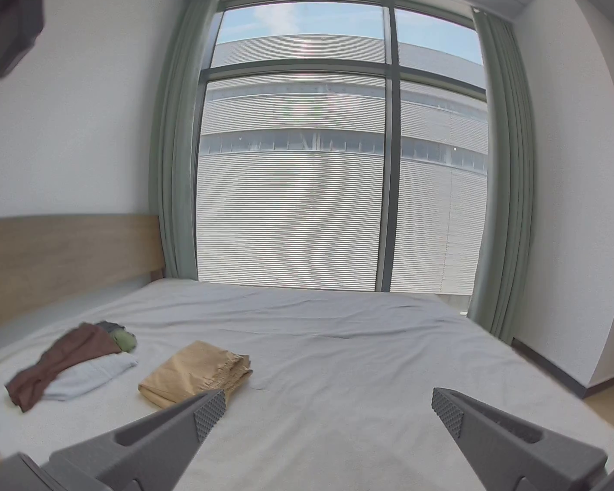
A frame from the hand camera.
The camera's distance to the point at [486, 269] comes out to 4.1 ft.
The real-world distance between the point at [371, 177] and the point at [226, 190] is approximately 3.5 ft.
In this image, the point at [164, 154] is behind the point at [380, 448] by roughly 3.7 ft.
Seen from the camera, the point at [371, 177] lies at a depth of 5.1 ft.
